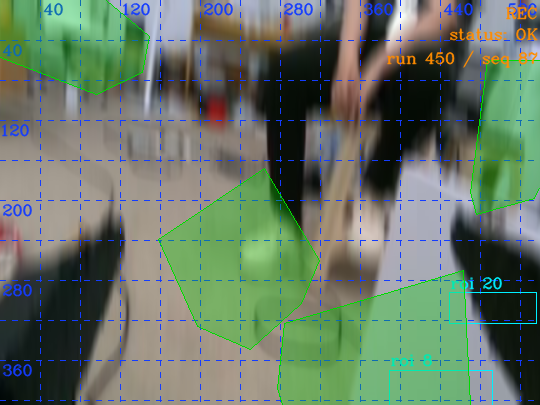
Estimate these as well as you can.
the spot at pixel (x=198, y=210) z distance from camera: 1.65 metres
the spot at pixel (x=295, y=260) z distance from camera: 1.39 metres
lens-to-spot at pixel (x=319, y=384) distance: 0.86 metres
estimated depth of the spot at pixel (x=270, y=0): 4.87 metres
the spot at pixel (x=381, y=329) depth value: 0.62 metres
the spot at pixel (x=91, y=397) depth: 0.68 metres
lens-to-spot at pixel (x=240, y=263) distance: 1.30 metres
